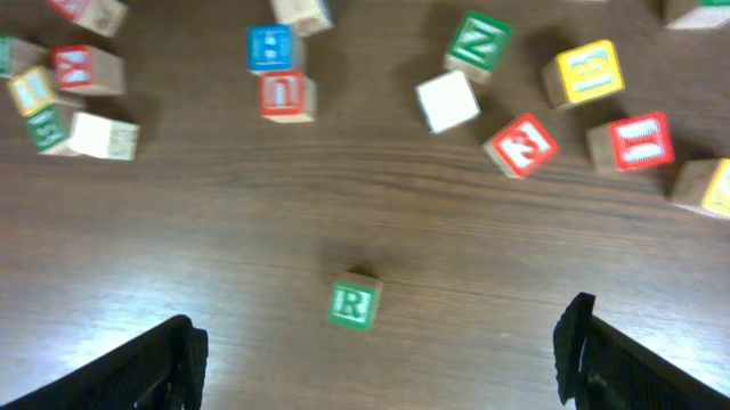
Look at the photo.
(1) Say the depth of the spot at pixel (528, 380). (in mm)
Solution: 271 mm.
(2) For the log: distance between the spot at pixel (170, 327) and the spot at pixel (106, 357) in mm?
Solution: 15 mm.
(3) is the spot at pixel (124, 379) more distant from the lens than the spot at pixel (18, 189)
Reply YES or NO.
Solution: NO.
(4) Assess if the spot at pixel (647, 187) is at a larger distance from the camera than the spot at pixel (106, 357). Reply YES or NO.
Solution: YES.
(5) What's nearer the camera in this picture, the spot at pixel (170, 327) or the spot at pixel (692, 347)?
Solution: The spot at pixel (170, 327).
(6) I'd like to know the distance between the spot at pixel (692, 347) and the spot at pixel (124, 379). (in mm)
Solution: 333 mm.
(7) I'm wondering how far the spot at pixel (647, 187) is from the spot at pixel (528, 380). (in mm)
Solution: 160 mm.
